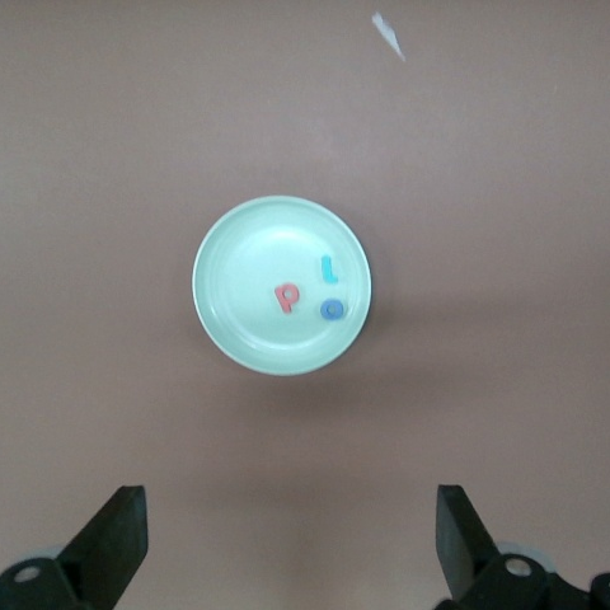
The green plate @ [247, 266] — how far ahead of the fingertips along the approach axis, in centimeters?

40.3 cm along the approach axis.

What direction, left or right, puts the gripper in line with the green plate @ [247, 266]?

Should be left.

